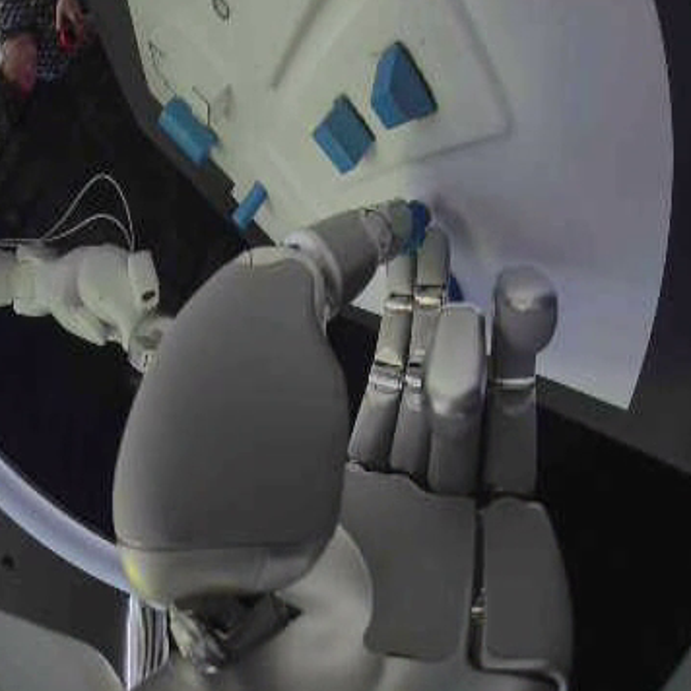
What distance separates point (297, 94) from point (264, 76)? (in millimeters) I'd say 21 mm.
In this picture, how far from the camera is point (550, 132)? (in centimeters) Maybe 6 cm.
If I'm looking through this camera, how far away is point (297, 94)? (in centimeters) The camera is 11 cm from point (297, 94).
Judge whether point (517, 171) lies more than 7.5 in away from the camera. no
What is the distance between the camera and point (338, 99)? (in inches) I'd estimate 4 in.
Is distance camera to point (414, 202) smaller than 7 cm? no
